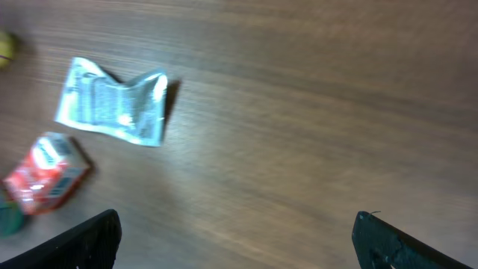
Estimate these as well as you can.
What's the actual width across the packet @ (42,180)? Use inches.

2.2

Looking at this photo, what's the depth of the packet @ (42,180)? Use inches.

9.4

